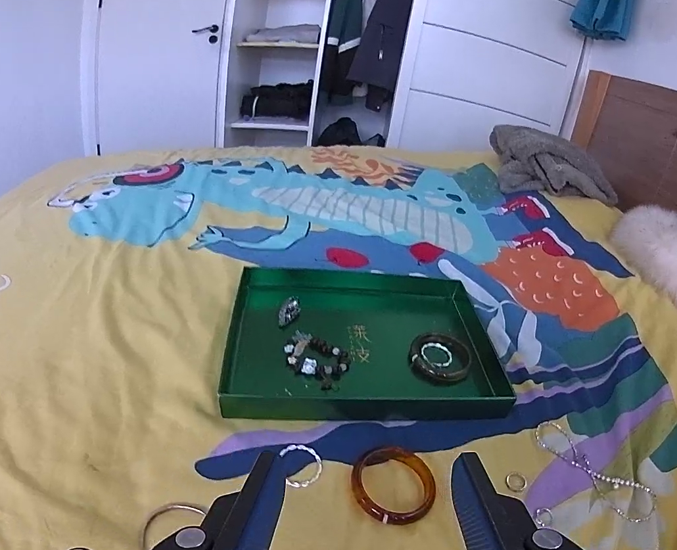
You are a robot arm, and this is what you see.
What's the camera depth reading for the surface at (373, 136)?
About 75.6 inches.
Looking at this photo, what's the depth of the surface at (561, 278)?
About 23.6 inches.
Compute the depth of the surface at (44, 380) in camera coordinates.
About 14.2 inches.
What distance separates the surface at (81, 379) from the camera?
About 14.6 inches.
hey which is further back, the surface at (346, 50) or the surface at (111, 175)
The surface at (346, 50).
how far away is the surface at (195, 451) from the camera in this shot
About 12.8 inches.
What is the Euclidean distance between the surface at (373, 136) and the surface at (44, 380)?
About 71.5 inches.
